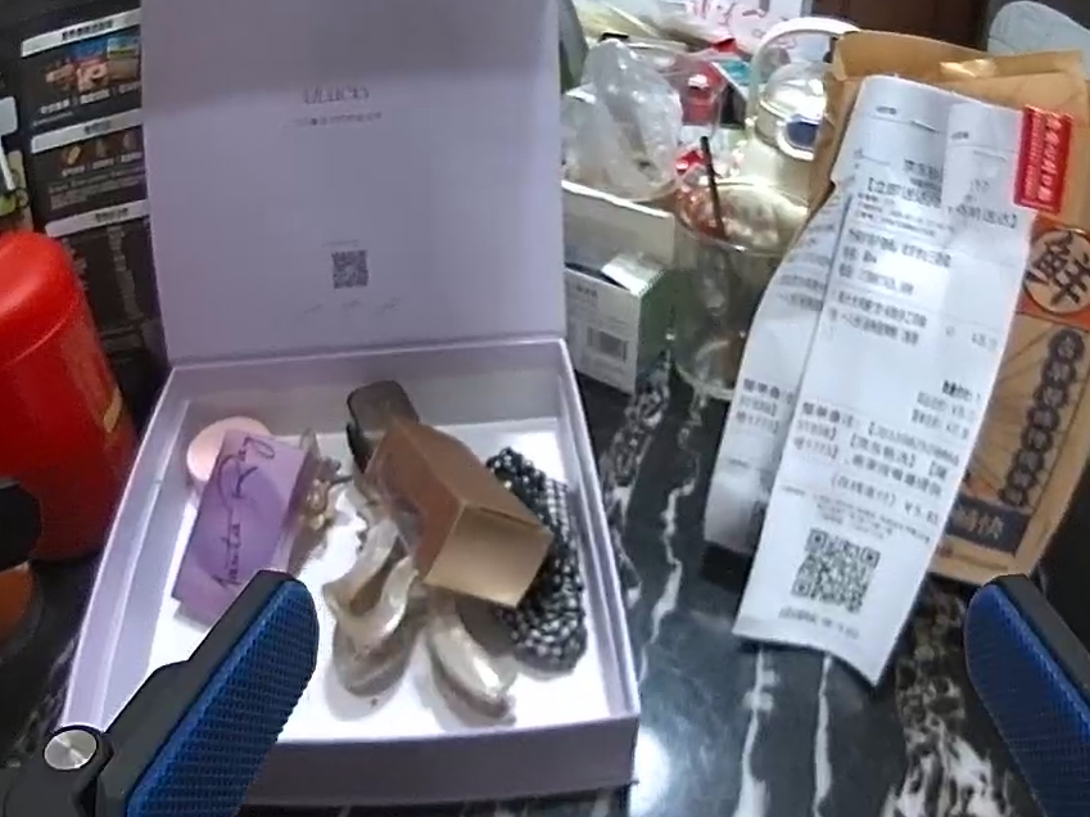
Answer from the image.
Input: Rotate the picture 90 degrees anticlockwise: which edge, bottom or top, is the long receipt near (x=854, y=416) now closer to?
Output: top
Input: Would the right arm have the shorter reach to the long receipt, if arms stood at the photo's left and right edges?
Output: yes
